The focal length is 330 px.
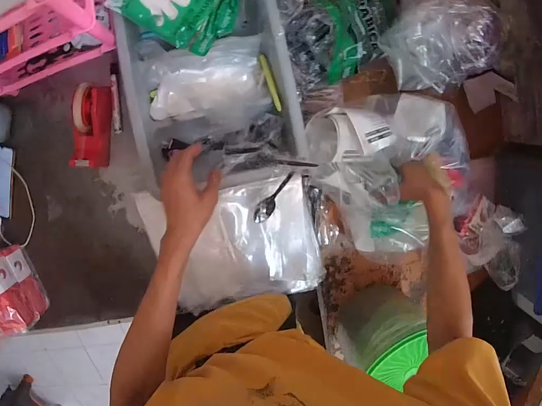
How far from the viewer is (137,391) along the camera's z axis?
1.177 feet

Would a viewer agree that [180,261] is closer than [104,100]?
Yes

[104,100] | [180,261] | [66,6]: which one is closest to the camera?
[66,6]

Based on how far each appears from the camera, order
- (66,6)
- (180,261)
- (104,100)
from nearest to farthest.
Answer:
(66,6), (180,261), (104,100)

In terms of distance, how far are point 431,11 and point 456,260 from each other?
426 mm

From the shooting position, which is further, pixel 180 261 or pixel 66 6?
pixel 180 261

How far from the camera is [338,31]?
1.596ft

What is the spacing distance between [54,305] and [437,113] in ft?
3.089

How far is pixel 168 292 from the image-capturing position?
415 millimetres

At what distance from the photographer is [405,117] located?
1.903ft

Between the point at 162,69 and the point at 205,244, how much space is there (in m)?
0.350

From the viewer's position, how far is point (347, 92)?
644mm

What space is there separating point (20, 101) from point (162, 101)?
344mm

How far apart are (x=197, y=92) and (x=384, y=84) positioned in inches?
16.01

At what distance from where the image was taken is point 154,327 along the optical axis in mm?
386

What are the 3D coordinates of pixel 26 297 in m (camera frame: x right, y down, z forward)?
(-0.528, 0.209, 0.546)

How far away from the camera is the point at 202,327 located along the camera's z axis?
1.777ft

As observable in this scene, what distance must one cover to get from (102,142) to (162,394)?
0.464 meters

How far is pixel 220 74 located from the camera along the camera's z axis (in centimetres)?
58.9

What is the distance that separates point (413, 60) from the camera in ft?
1.642

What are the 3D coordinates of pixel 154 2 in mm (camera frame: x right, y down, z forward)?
(-194, -338, 455)

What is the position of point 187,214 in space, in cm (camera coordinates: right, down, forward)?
(-11.4, 1.6, 44.2)
